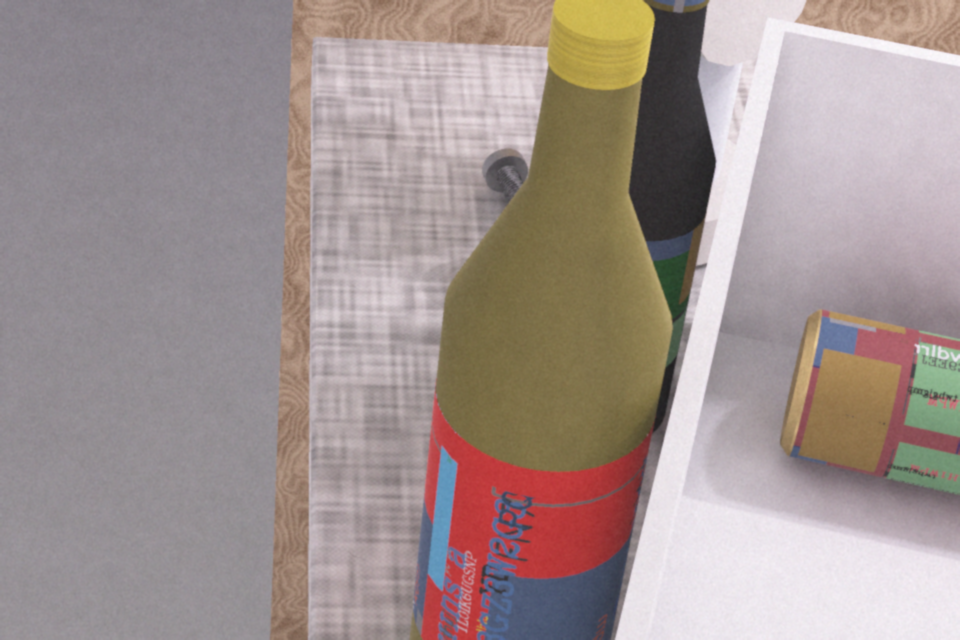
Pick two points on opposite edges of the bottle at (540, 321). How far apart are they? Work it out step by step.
Physical size: about 7.4 cm
Endpoints: (443, 311), (670, 335)
Size in pixels = sqrt((670 - 443)^2 + (335 - 311)^2) = 228 px
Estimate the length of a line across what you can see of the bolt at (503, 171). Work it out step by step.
Physical size: about 2.4 cm
Endpoints: (491, 188), (519, 152)
Size in pixels = sqrt((519 - 491)^2 + (188 - 152)^2) = 46 px
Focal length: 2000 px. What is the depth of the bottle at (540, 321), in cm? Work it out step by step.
Depth = focal length * physical size / size in pixels = 2000 * 7.4 / 228 = 64.9 cm
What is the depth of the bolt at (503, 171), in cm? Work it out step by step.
Depth = focal length * physical size / size in pixels = 2000 * 2.4 / 46 = 104.3 cm
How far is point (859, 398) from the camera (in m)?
0.84
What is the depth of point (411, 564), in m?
0.82
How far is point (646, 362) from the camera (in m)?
0.64
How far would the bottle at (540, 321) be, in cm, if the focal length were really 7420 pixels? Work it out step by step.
Depth = focal length * physical size / size in pixels = 7420 * 7.4 / 228 = 240.8 cm
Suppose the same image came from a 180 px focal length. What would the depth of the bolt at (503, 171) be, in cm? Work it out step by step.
Depth = focal length * physical size / size in pixels = 180 * 2.4 / 46 = 9.4 cm
